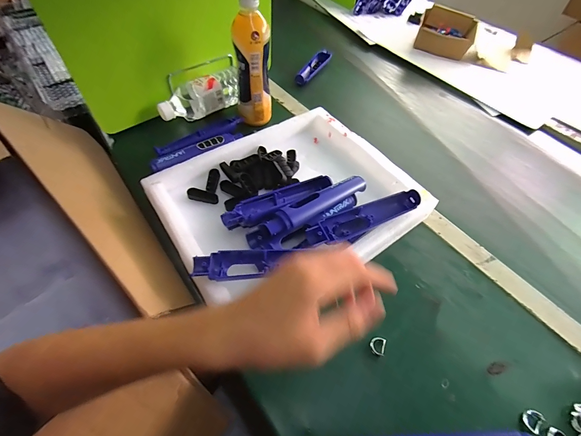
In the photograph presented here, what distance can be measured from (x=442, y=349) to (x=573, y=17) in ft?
7.59

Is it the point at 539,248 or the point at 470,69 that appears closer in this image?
the point at 539,248

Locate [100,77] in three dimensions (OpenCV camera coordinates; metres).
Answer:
(-0.310, -0.229, 0.471)

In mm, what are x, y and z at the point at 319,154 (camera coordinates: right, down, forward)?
(53, -117, 527)

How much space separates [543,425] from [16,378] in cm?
50.8

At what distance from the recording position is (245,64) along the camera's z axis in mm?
494

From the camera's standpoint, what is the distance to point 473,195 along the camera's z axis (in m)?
0.52

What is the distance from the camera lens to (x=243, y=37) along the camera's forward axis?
1.506ft

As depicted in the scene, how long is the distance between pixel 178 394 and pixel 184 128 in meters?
0.47

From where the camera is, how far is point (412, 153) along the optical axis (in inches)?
23.24

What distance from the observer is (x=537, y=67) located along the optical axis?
806 mm

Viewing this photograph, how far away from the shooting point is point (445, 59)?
0.82 meters

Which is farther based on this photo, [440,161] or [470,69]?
[470,69]

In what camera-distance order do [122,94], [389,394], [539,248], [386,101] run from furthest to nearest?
1. [386,101]
2. [122,94]
3. [539,248]
4. [389,394]

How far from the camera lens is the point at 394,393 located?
1.067 ft

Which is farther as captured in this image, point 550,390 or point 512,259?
point 512,259

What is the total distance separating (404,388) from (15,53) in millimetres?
1013

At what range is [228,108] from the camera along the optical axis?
61.0cm

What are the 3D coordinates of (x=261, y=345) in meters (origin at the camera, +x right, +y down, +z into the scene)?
(-0.021, 0.092, 0.208)

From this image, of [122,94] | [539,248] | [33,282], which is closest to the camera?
[33,282]

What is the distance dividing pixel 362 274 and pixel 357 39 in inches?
33.69

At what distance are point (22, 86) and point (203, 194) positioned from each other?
65.3 centimetres

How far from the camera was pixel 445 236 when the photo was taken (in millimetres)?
453
